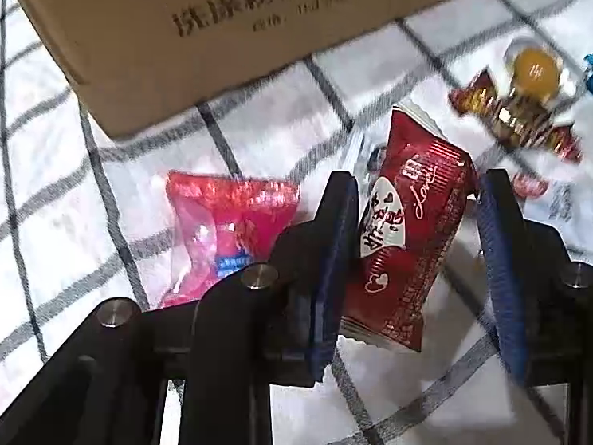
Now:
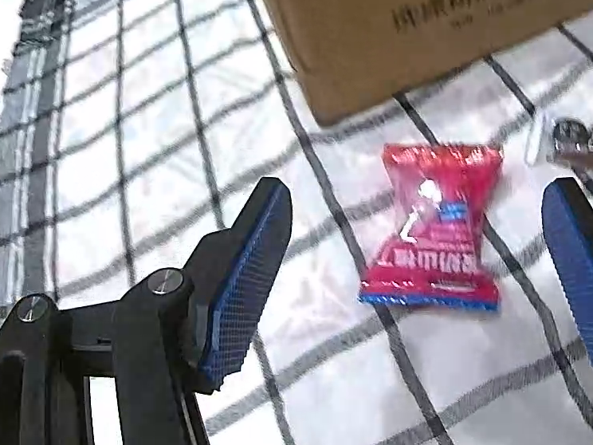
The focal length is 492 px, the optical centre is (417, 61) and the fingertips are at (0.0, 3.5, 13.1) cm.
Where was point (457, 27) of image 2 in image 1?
[259, 29]
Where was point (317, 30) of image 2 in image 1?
[82, 37]
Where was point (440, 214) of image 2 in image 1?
[218, 269]
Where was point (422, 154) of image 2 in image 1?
[208, 187]
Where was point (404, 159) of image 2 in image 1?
[189, 191]
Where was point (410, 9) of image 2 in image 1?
[194, 9]
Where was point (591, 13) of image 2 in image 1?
[441, 7]
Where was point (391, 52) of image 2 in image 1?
[183, 56]
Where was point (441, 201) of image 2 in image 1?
[217, 253]
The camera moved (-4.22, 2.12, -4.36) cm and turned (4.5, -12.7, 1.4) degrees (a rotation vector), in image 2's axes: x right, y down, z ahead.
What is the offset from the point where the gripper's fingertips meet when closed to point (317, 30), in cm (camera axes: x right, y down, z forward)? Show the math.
In image 1: (82, 37)
Lens distortion: too large to triangulate
Depth ≈ 21.8 cm
Right of the camera = (x - centre x) * depth / focal length = (317 - 417) * 21.8 / 492 = -4.4 cm
Down from the camera = (y - centre y) * depth / focal length = (30 - 61) * 21.8 / 492 = -1.4 cm
From the fingertips = (right, down, depth) - fingertips = (-4.4, -1.4, 21.8) - (0.0, 3.5, 13.1) = (-4.4, -4.9, 8.7) cm
Between the fingers? no
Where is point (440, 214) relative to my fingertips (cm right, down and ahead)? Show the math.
In image 1: (218, 269)
Lens distortion: too large to triangulate
Depth ≈ 19.6 cm
Right of the camera ≈ 1.0 cm
Down from the camera ≈ 6.3 cm
From the fingertips = (right, down, depth) - fingertips = (1.0, 6.3, 19.6) - (0.0, 3.5, 13.1) = (1.0, 2.8, 6.5) cm
Between the fingers? no
